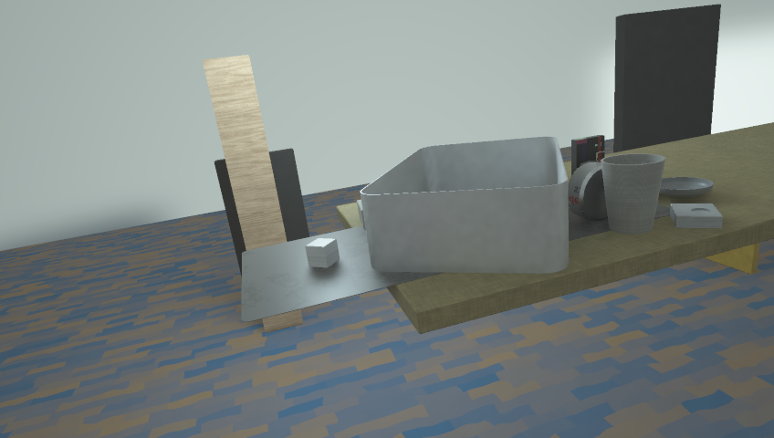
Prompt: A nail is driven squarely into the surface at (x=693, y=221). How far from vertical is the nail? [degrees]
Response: 88 deg

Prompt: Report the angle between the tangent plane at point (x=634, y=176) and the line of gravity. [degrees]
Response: 7 deg

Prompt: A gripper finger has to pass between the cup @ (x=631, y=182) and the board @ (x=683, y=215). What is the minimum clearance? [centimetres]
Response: 2.6 cm

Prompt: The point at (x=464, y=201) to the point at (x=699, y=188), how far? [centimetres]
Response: 47.6 cm

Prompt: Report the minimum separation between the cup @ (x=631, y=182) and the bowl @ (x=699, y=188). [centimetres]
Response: 11.2 cm

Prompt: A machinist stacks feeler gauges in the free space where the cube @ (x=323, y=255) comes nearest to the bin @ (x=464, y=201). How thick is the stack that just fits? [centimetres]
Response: 5.4 cm

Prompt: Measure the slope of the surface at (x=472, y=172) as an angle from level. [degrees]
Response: 90 deg

